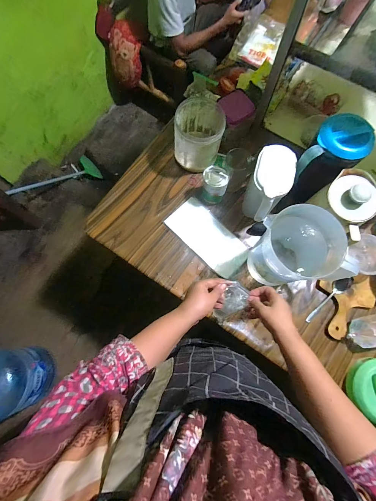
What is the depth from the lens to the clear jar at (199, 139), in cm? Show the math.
Edges: (199, 95), (199, 172)
True size across the line of sight: about 24.5 cm
Size in the image = 172 - 95 = 77 px
Focal length: about 240 px
Distance = focal length * true size / size in the image = 240 * 24.5 / 77 = 76.4 cm
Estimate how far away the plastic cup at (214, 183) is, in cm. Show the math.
Edges: (216, 166), (211, 205)
True size across the line of sight: about 12.2 cm
Size in the image = sqrt((216 - 211)^2 + (205 - 166)^2) = 39 px
Distance = focal length * true size / size in the image = 240 * 12.2 / 39 = 75.1 cm
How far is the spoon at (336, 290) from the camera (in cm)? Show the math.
Edges: (305, 319), (352, 278)
True size across the line of sight: about 17.8 cm
Size in the image = sqrt((352 - 305)^2 + (319 - 278)^2) = 62 px
Distance = focal length * true size / size in the image = 240 * 17.8 / 62 = 68.9 cm
